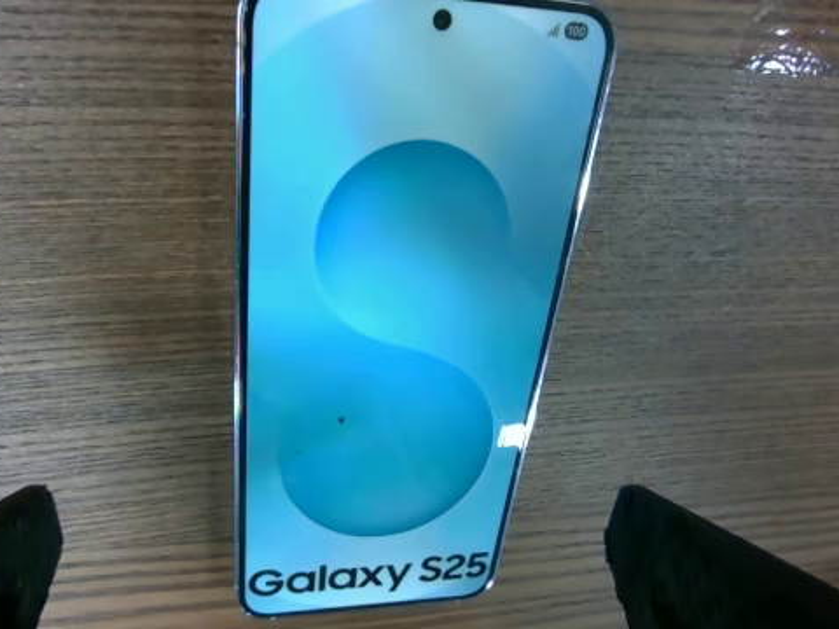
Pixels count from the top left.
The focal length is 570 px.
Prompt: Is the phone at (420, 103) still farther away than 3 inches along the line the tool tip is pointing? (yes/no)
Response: no

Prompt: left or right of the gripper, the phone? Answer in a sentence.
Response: To reach the phone, the hand has to go right.

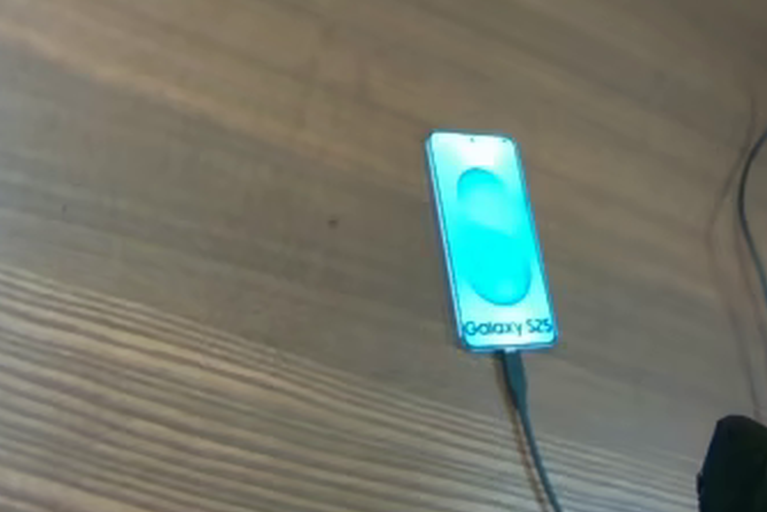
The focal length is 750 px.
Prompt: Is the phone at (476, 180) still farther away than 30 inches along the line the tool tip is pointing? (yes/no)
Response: no

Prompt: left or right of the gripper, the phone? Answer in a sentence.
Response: To reach the phone, the hand has to go right.

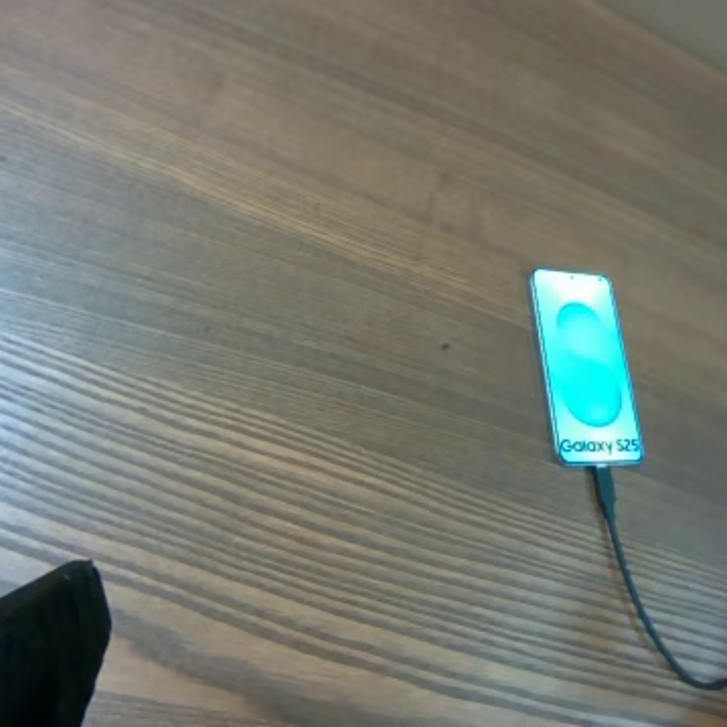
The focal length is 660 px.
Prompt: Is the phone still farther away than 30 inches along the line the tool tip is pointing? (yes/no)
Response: no

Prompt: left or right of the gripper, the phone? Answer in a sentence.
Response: To reach the phone, the hand has to go right.

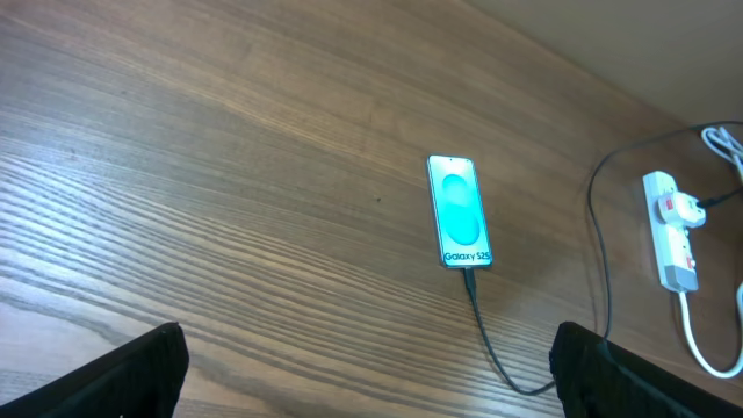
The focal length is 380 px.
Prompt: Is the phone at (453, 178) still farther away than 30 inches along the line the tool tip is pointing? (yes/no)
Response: no

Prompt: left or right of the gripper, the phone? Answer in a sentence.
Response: To reach the phone, the hand has to go right.

